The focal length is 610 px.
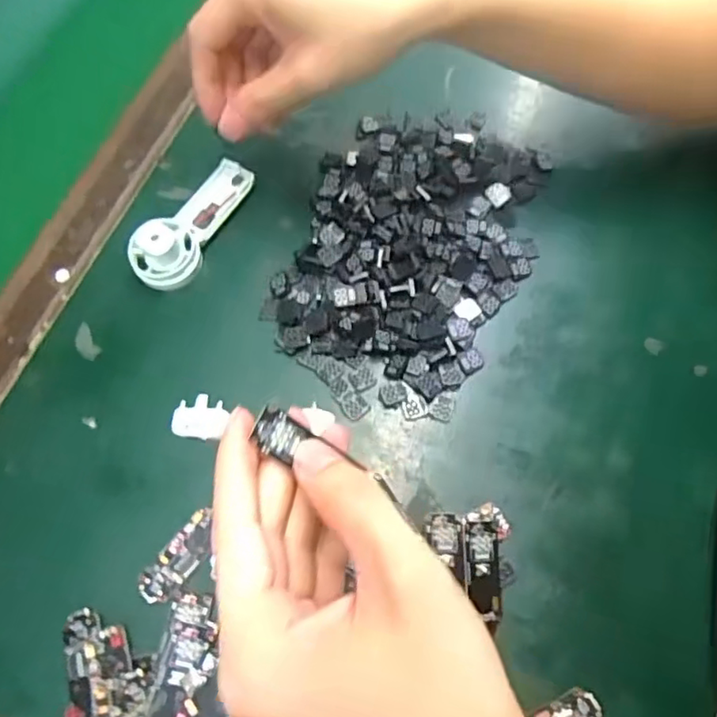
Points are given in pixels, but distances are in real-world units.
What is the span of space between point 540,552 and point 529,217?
0.20 meters

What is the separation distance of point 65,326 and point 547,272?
0.29 meters

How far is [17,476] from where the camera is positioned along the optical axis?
32.5 cm

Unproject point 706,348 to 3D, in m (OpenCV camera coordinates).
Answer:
(0.199, -0.006, 0.347)

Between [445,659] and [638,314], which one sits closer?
[445,659]

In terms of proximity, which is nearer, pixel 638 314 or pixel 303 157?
pixel 638 314

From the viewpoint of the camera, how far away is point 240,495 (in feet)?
0.66

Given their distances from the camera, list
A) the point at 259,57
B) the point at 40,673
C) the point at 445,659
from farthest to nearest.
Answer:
the point at 259,57 → the point at 40,673 → the point at 445,659

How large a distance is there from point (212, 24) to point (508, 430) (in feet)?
0.84

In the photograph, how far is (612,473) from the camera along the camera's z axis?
0.32 metres

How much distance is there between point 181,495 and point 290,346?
0.10m

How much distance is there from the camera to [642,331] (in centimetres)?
35.3

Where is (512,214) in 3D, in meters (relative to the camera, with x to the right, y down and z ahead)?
(0.097, -0.091, 0.381)

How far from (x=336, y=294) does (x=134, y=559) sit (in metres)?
0.18

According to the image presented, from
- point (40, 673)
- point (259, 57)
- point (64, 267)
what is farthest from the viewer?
point (64, 267)

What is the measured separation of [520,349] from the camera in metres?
0.35

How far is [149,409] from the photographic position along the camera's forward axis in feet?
1.10

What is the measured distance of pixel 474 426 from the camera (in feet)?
1.09

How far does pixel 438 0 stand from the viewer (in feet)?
0.90

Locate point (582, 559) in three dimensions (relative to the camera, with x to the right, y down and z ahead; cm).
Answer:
(11.4, 10.2, 30.8)

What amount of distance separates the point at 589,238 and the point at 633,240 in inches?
1.11

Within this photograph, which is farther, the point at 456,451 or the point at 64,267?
the point at 64,267

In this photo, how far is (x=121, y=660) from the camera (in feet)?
0.93
